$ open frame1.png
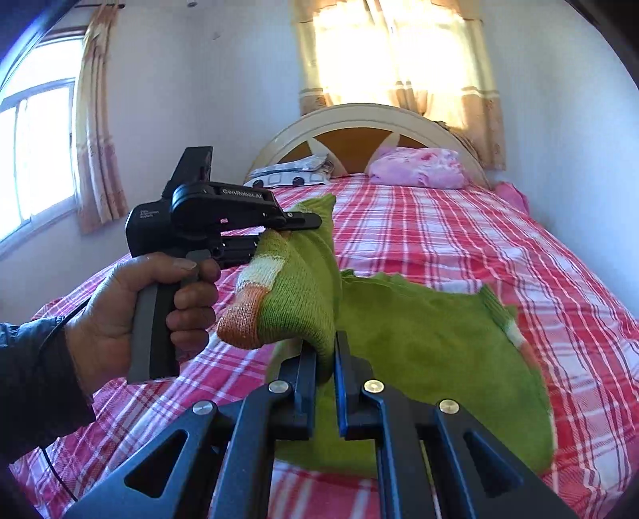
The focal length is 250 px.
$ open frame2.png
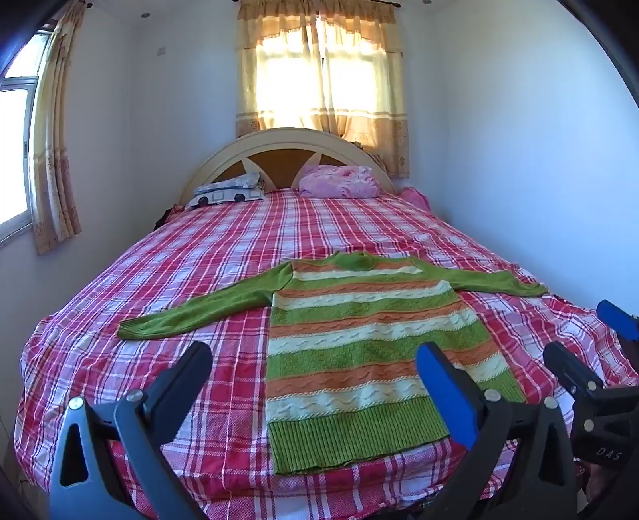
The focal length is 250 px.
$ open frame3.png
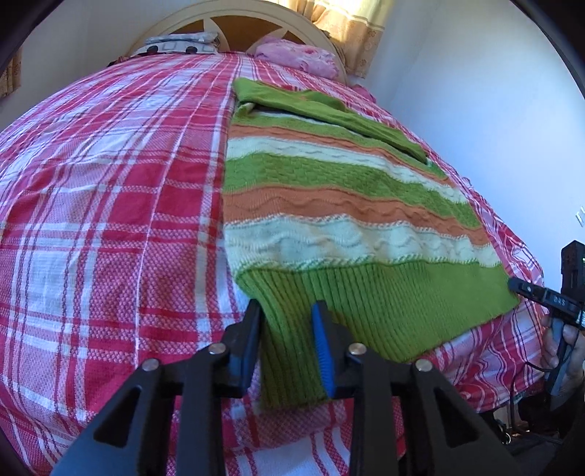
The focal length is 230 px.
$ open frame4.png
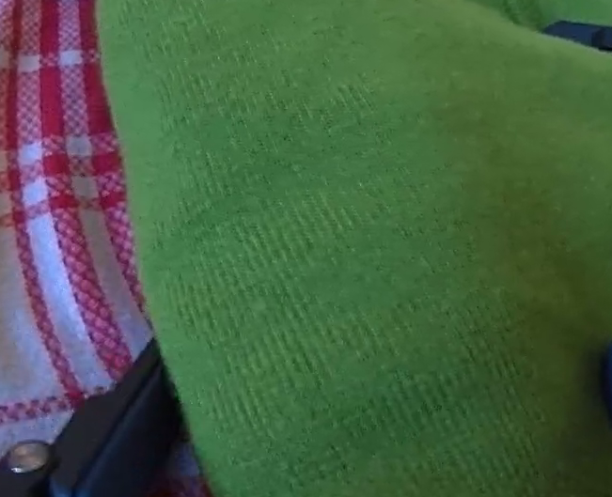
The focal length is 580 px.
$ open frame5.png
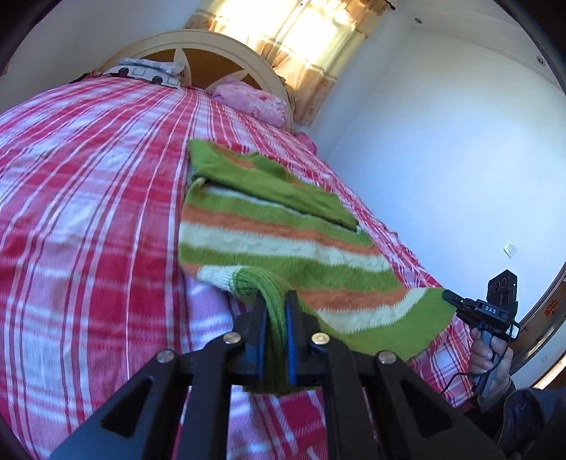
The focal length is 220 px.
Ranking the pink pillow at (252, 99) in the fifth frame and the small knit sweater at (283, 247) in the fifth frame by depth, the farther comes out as the pink pillow.
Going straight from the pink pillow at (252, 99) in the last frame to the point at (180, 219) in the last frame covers 137.7 cm.
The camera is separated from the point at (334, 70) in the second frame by 151.8 cm.
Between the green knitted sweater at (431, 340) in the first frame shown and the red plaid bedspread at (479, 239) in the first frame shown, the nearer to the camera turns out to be the green knitted sweater.
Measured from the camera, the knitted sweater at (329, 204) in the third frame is 16.2 cm away.
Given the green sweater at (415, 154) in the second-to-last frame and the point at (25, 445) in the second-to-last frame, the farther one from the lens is the green sweater at (415, 154) in the second-to-last frame.
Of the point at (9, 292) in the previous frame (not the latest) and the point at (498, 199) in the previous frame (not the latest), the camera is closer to the point at (498, 199) in the previous frame (not the latest).
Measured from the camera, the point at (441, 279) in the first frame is 35.7 cm away.
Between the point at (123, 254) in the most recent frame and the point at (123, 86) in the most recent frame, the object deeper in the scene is the point at (123, 86) in the most recent frame.
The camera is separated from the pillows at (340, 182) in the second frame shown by 155.7 cm.
